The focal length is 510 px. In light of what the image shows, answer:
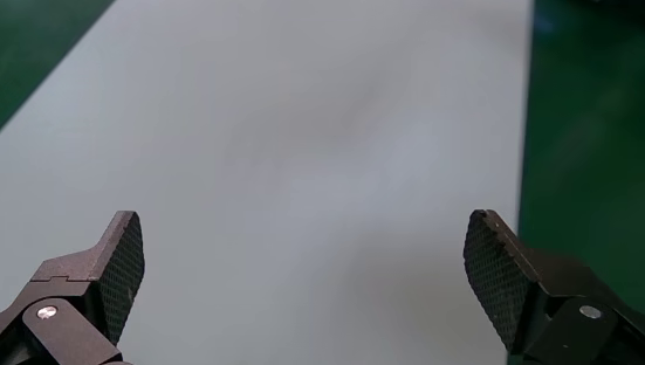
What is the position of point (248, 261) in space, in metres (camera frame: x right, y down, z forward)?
(-0.075, 0.079, 0.503)

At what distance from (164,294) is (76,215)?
0.116 meters

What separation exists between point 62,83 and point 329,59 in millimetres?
327

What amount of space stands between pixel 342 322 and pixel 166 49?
1.227 feet

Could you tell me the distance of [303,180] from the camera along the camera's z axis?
0.569m

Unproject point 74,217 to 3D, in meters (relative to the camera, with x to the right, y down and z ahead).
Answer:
(-0.240, 0.033, 0.466)

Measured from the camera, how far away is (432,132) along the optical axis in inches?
26.00

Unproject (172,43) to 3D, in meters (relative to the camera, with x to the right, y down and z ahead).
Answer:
(-0.183, -0.168, 0.605)

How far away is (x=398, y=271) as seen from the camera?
0.551 m

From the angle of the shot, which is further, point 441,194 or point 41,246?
point 441,194

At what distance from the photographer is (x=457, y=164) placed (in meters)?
0.646

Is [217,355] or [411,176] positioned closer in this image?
[217,355]

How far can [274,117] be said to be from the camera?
0.597 meters

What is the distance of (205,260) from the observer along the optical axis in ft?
1.606

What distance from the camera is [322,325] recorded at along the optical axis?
0.497 m

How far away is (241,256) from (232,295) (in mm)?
41

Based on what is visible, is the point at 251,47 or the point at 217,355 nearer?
the point at 217,355

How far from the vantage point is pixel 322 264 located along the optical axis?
1.730 feet

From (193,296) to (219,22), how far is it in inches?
14.10

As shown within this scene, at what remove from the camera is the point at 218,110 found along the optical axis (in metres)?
0.577

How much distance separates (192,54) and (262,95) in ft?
0.326
